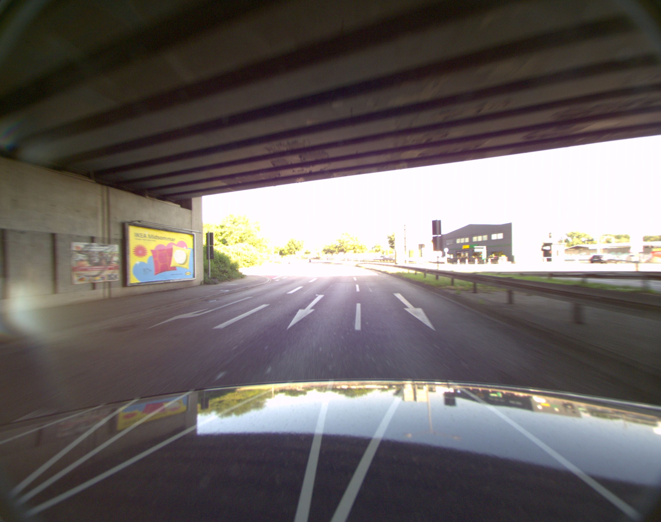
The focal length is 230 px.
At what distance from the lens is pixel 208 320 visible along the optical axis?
277 inches

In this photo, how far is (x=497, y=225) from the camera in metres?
43.6

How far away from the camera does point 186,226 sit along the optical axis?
13.1 meters

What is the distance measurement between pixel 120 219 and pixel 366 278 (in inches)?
601

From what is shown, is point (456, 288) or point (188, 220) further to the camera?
point (188, 220)

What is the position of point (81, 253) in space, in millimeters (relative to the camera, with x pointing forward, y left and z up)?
(8382, 9023, 358)

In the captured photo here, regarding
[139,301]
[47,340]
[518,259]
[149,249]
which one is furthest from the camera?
[518,259]

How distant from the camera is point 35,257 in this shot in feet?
23.7

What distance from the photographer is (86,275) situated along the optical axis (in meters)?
8.47

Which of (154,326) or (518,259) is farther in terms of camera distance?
(518,259)

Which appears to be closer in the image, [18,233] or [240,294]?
[18,233]

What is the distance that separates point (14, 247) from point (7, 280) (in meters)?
0.97

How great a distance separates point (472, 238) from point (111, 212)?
5546 centimetres

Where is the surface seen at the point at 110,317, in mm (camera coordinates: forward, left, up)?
(6910, 6592, -1596)

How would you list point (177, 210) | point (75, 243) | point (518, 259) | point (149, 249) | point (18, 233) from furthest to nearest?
1. point (518, 259)
2. point (177, 210)
3. point (149, 249)
4. point (75, 243)
5. point (18, 233)

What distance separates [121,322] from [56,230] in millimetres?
4441

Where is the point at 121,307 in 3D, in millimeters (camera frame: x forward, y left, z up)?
(8244, 7489, -1571)

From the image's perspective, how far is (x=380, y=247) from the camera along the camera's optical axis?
226ft

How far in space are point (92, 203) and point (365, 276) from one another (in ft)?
56.9

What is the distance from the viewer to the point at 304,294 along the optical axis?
1157 cm

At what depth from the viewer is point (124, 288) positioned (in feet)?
31.8

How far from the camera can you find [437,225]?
1320 centimetres

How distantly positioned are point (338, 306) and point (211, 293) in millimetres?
7191
